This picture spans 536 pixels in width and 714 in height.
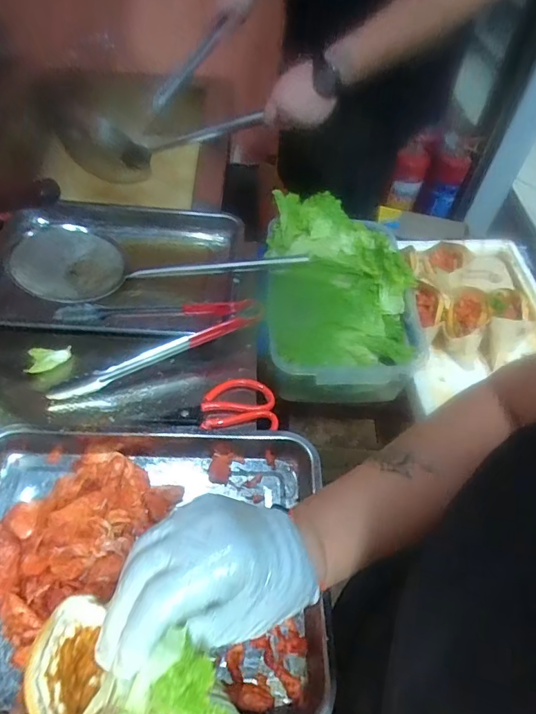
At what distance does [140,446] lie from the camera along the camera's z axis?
0.568m

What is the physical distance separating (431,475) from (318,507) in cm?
8.4

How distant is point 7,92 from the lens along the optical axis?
3.675ft

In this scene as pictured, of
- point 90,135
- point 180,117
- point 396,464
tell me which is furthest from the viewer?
point 180,117

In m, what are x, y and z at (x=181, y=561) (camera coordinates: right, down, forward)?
(-0.049, 0.114, 0.261)

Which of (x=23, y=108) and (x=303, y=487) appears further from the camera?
(x=23, y=108)

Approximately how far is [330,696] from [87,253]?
0.687m

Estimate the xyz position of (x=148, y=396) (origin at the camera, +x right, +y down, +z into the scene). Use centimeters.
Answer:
(-16.2, 5.3, 63.3)

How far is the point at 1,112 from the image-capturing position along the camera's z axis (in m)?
1.156

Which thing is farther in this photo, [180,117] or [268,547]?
[180,117]

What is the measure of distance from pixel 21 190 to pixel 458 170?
1.570 metres

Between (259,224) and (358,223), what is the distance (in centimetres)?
65.6

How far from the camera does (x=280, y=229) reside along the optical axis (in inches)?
33.57

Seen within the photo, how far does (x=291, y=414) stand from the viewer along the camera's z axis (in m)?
0.958

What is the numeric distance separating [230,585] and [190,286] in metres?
0.576

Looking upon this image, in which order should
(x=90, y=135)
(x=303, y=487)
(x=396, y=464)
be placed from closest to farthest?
(x=396, y=464), (x=303, y=487), (x=90, y=135)

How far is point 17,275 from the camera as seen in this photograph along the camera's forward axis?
2.279ft

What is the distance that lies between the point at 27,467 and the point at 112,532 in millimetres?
146

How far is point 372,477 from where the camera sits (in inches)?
13.12

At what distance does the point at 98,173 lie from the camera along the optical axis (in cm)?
99.3

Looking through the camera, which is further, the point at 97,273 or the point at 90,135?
the point at 90,135

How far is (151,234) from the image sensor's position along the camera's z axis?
0.823 m

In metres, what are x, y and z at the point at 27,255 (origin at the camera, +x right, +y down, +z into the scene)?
(-0.371, -0.157, 0.717)
